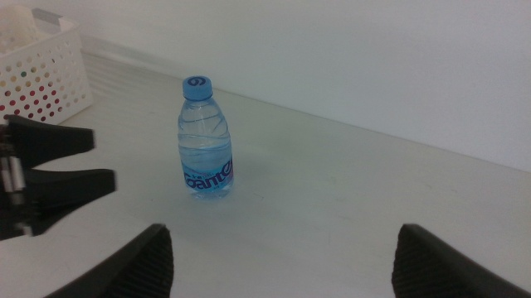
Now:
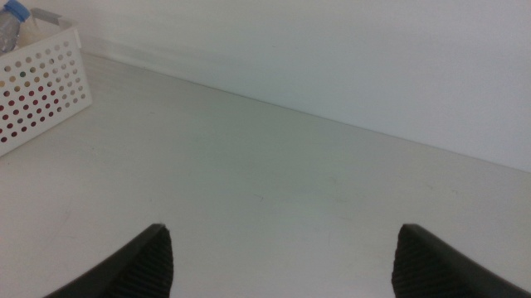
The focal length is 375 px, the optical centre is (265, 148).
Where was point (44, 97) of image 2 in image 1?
[45, 97]
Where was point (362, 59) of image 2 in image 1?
[362, 59]
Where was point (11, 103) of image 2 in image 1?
[12, 102]
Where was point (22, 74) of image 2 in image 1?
[23, 73]
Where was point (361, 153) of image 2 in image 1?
[361, 153]
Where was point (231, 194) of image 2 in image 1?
[232, 194]
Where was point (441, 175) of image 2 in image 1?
[442, 175]
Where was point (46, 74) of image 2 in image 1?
[46, 74]
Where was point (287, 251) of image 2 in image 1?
[287, 250]
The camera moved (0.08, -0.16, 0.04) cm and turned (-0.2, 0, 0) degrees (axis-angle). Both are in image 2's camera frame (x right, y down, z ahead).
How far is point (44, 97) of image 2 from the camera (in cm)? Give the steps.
Match in image 1: (45, 97)
Lens distortion: small
Without the rotation = (45, 97) rotated by (0.2, 0, 0) degrees = (45, 96)
Disparity in x = 45 - 44 = 1 px, too small to triangulate
Estimated depth ~ 57.9 cm
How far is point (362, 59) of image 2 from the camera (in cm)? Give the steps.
Match in image 1: (362, 59)
Lens distortion: small
Without the rotation = (362, 59) rotated by (0.2, 0, 0) degrees = (362, 58)
Disparity in y = 58 - 59 = -1 px, too small to triangulate
Estimated depth ~ 56.5 cm
